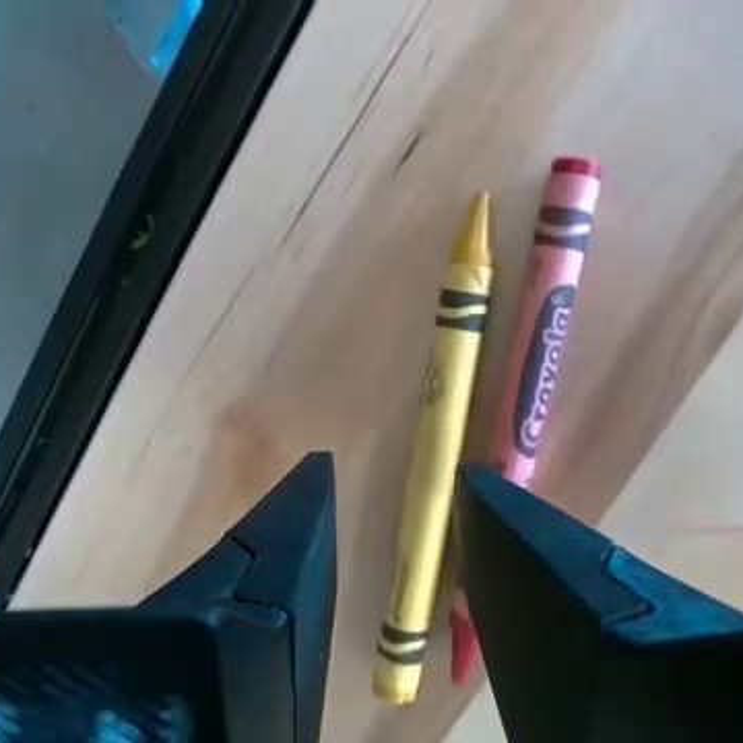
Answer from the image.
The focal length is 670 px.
Are my finger tips less than 2in off from the pink-red crayon at 550,329?
=> Yep
Lateral offset, tool tip to the yellow crayon at 438,446 in inches? Use signs: + is left.
=> -0.2
Find the depth of the yellow crayon at 438,446. In inches, please.
=> 4.8
